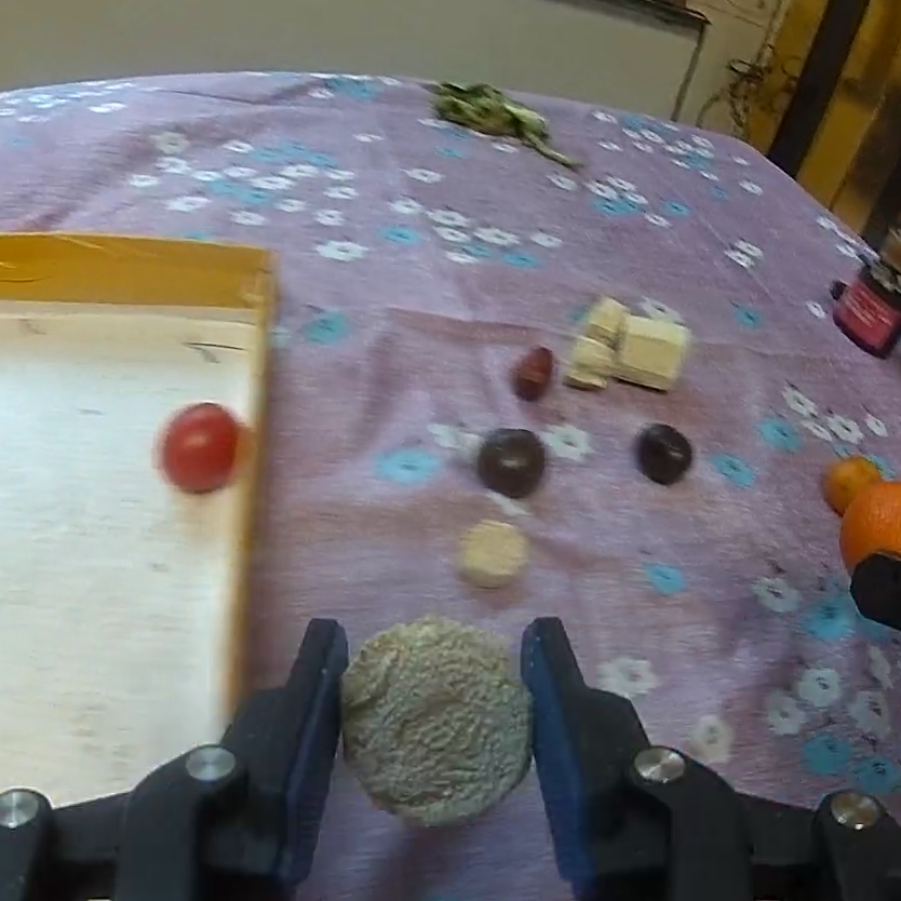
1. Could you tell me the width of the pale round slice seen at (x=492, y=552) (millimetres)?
24 mm
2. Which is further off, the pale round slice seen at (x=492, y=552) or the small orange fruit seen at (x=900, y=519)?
the pale round slice
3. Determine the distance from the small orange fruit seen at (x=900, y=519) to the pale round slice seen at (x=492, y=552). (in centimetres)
13.2 cm
